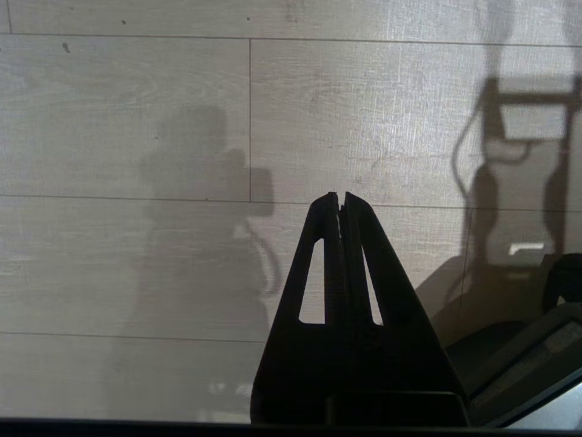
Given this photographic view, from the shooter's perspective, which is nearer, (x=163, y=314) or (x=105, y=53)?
(x=105, y=53)

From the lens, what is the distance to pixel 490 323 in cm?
52.5

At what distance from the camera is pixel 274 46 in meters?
0.468

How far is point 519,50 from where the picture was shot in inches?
17.79

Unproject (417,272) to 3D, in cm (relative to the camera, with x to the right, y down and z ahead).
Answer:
(16.9, 7.2, 51.6)

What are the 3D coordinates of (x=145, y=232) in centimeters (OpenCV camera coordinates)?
(-19.2, 1.9, 52.7)

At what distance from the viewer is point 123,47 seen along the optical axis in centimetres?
47.9

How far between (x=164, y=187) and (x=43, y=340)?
0.967ft

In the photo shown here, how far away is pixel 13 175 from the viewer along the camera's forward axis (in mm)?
521

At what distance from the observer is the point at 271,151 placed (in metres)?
0.495

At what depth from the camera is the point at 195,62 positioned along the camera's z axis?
0.478m

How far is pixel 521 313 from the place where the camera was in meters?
0.520

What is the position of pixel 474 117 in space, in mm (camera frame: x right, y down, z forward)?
(225, -123, 471)

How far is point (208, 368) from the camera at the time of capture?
1.850ft

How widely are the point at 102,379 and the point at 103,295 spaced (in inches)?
5.21

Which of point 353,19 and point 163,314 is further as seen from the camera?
point 163,314

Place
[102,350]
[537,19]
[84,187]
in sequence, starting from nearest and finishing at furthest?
[537,19]
[84,187]
[102,350]

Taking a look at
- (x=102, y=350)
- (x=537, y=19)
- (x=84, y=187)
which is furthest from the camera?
(x=102, y=350)

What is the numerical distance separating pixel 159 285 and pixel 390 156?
0.351 m

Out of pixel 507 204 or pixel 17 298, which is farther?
pixel 17 298

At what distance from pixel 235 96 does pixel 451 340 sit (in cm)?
43.1

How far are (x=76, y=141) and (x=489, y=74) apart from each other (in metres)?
0.516

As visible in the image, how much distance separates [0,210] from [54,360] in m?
0.226
